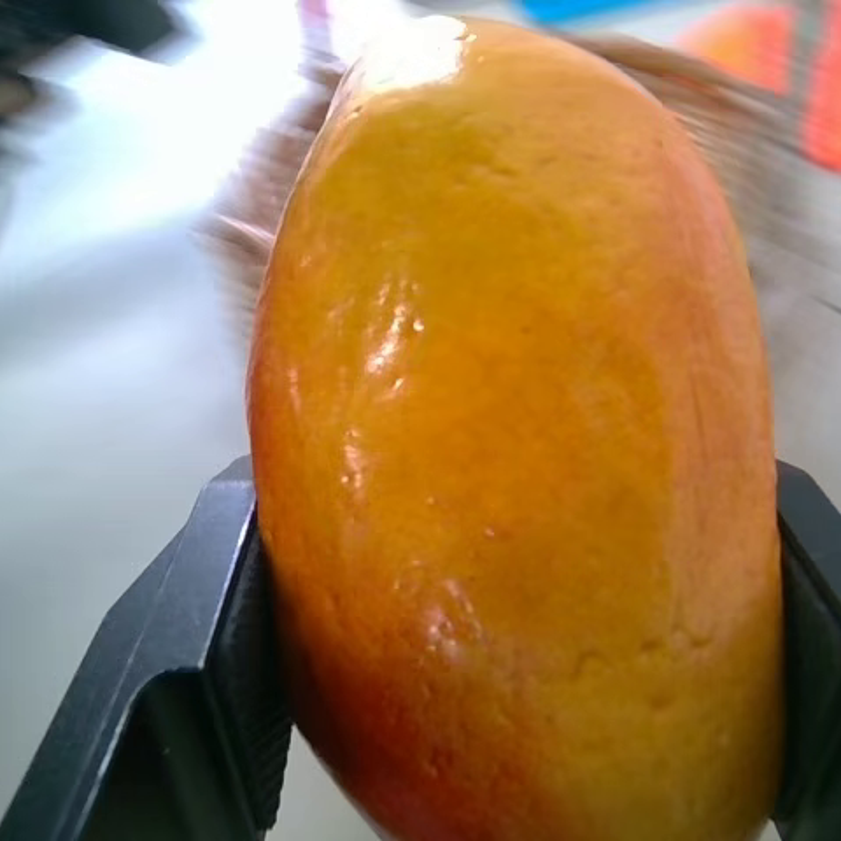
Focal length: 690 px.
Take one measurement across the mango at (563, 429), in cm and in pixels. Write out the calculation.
Real span: about 5.0 cm
Endpoints: (251, 429), (773, 429)
Apparent span = 773 - 251 = 522 px
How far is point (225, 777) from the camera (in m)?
0.060
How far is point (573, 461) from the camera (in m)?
0.055
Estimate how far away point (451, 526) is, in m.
0.056
